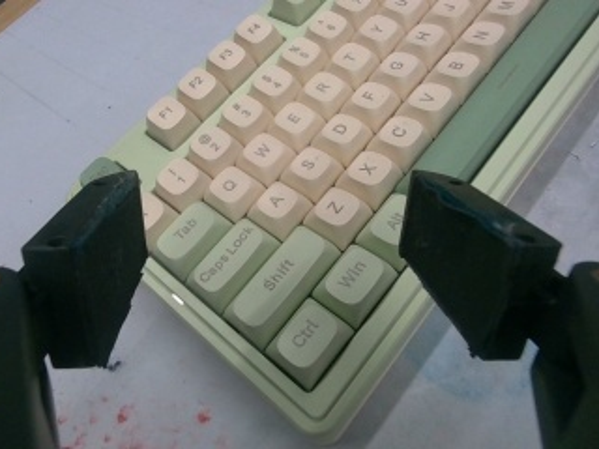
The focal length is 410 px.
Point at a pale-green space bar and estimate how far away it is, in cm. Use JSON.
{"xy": [455, 156], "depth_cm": 13.7}
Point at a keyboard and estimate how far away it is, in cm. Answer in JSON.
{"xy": [352, 92], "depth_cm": 16.5}
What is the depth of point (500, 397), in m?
0.125
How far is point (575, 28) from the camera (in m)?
0.153
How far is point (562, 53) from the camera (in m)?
0.153
